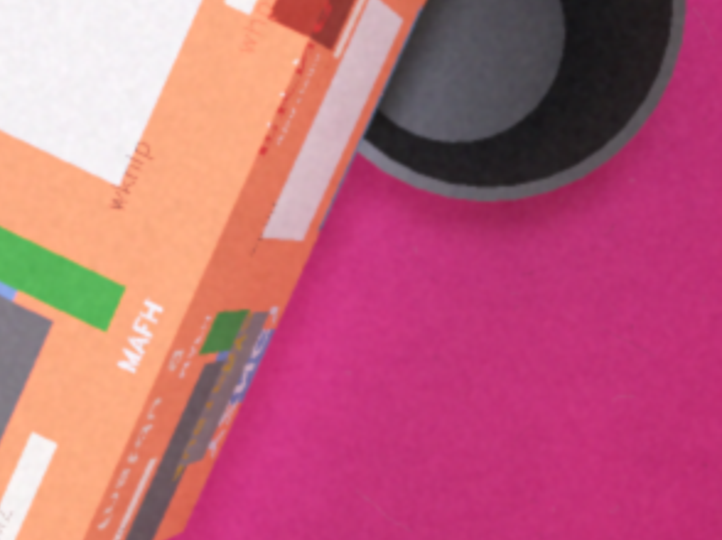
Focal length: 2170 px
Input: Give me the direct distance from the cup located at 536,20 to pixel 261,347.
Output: 135 millimetres.
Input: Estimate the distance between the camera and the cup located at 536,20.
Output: 564 millimetres.
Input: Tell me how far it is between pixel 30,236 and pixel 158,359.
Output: 32 millimetres.
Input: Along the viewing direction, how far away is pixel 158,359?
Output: 392 millimetres.
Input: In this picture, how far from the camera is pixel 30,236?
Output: 396 millimetres.
